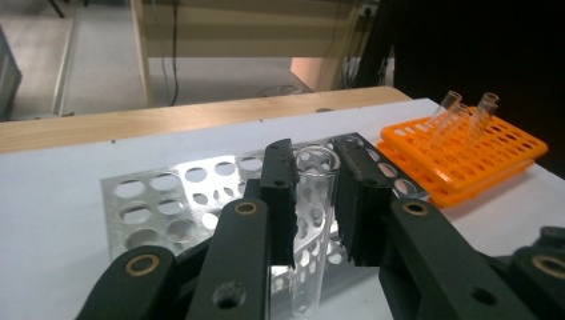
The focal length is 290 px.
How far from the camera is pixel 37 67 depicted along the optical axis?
1.836 m

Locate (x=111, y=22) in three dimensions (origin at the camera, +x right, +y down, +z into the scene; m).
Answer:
(-1.640, -1.324, 2.752)

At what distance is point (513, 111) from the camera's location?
97.6cm

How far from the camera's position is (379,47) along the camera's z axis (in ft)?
4.729

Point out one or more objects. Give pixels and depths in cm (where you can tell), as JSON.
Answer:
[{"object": "metal rack", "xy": [173, 206], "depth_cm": 19.6}, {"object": "clear glass test tube", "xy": [311, 220]}]

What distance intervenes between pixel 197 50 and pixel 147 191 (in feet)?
4.639

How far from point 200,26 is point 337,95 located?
3.482 feet

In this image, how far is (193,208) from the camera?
0.198 m

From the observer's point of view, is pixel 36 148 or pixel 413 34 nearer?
pixel 36 148

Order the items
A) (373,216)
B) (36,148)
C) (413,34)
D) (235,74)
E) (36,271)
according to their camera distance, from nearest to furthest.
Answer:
1. (373,216)
2. (36,271)
3. (36,148)
4. (413,34)
5. (235,74)

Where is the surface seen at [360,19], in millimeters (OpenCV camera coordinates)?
(449, -810, 1657)

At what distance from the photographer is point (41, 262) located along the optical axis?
226 mm

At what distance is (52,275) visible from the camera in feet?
0.722

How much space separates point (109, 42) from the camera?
235.8 cm

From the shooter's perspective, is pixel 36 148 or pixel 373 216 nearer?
pixel 373 216

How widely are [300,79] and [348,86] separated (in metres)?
0.516

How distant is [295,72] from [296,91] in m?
0.347

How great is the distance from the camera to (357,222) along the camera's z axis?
0.082 metres
